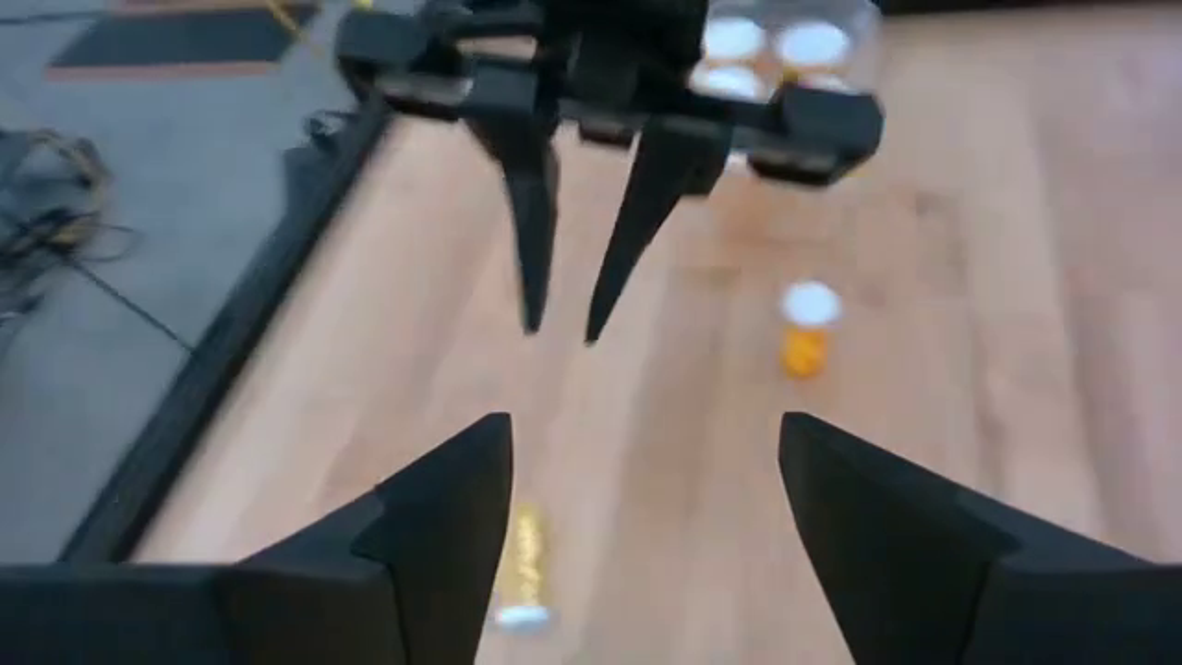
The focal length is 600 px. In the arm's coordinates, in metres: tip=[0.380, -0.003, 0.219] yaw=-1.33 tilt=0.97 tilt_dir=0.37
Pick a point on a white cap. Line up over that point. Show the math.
White cap: pixel (809, 305)
Going straight down, the gripper lands at: (701, 640)
Gap right in the image ≈ 0.072 m
Gap up in the image ≈ 0.143 m
Image right, in the arm's axes = (cos(yaw), sin(yaw)) = (cos(-1.33), sin(-1.33)) = (0.238, -0.971)
Image up, in the arm's axes = (-sin(yaw), cos(yaw)) = (0.971, 0.238)
Move = gap right × image right + gap up × image up = 0.072 × (0.238, -0.971) + 0.143 × (0.971, 0.238) = (0.156, -0.036) m
Target = tip + move = (0.380, -0.003) + (0.156, -0.036) = (0.536, -0.039) m
Length of the move = √(0.156² + (-0.036)²) = 0.160 m
Lined up already (within 0.02 m)? 0.160 ≥ 0.02, so no
